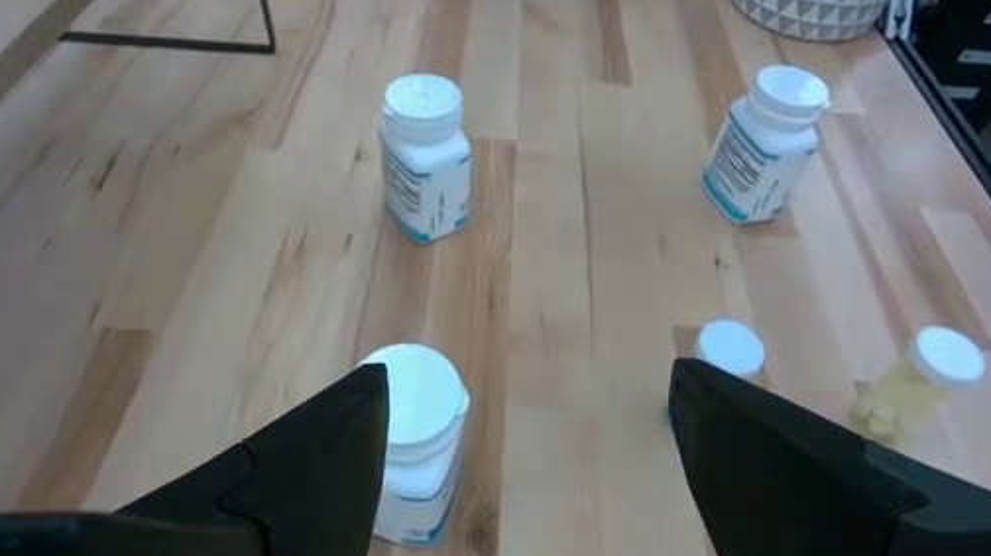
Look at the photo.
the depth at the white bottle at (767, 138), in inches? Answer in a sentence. The camera is 14.0 inches from the white bottle at (767, 138).
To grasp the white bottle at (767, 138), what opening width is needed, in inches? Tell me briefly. About 2.0 inches across.
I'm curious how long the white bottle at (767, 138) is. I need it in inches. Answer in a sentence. I'd put the white bottle at (767, 138) at 3.6 inches.
